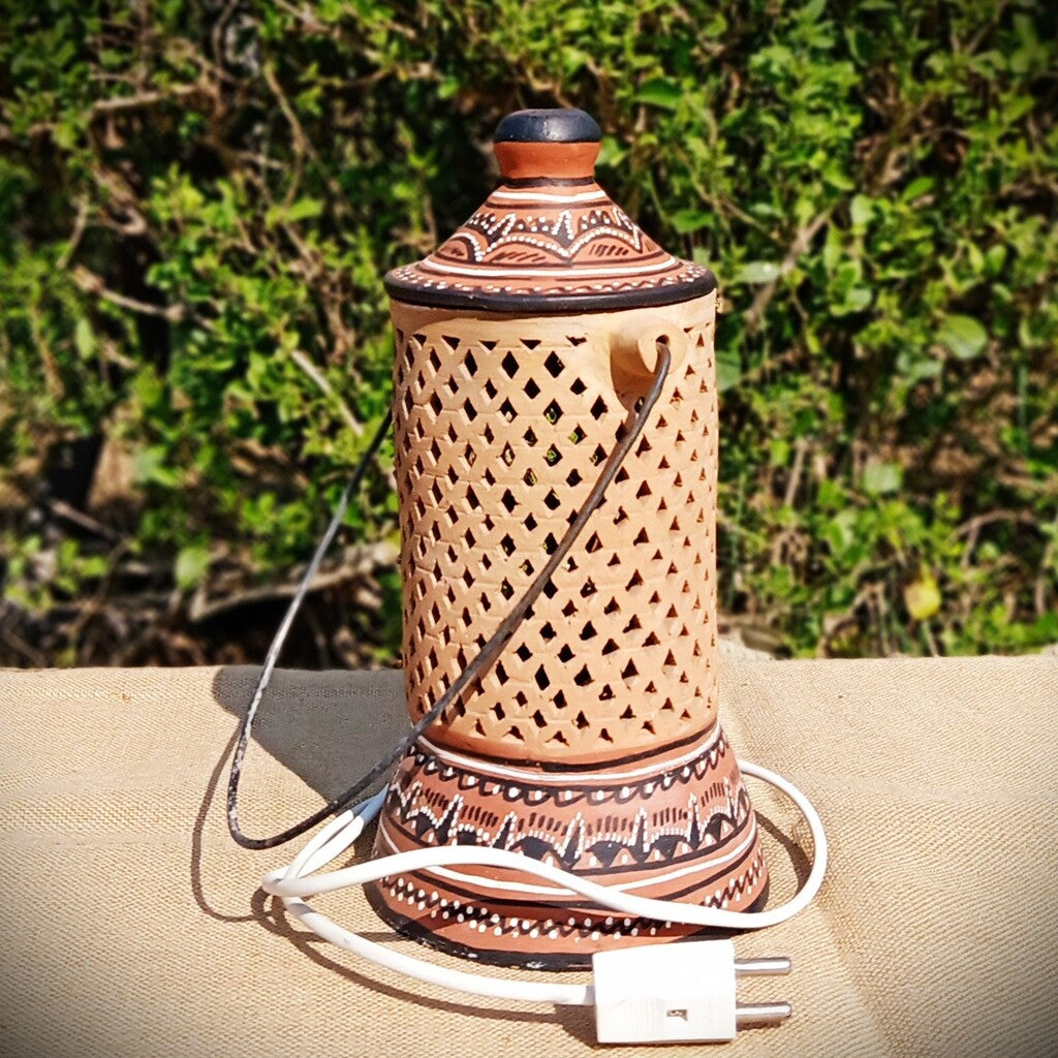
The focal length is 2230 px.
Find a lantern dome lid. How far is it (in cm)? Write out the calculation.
Pixel: (547, 236)
Edge pixels: (389, 274), (706, 268)
Size in pixels = √((706 - 389)² + (274 - 268)²) = 317 px
Real size ≈ 9.6 cm
Distance = focal length × real size / size in pixels = 2230 × 9.6 / 317 = 67.5 cm
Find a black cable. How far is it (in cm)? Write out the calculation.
Pixel: (477, 660)
Edge pixels: (227, 826), (667, 347)
Size in pixels = √((667 - 227)² + (826 - 347)²) = 650 px
Real size ≈ 19.4 cm
Distance = focal length × real size / size in pixels = 2230 × 19.4 / 650 = 66.6 cm
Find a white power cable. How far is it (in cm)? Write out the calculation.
Pixel: (431, 858)
Edge pixels: (270, 892), (820, 883)
Size in pixels = √((820 - 270)² + (892 - 883)²) = 550 px
Real size ≈ 16.6 cm
Distance = focal length × real size / size in pixels = 2230 × 16.6 / 550 = 67.3 cm
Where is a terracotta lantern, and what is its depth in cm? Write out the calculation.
Pixel: (612, 605)
Edge pixels: (541, 111), (573, 961)
Size in pixels = √((573 - 541)² + (961 - 111)²) = 851 px
Real size ≈ 26.0 cm
Distance = focal length × real size / size in pixels = 2230 × 26.0 / 851 = 68.1 cm
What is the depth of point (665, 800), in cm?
69.2
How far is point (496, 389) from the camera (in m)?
0.664
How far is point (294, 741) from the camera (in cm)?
84.1
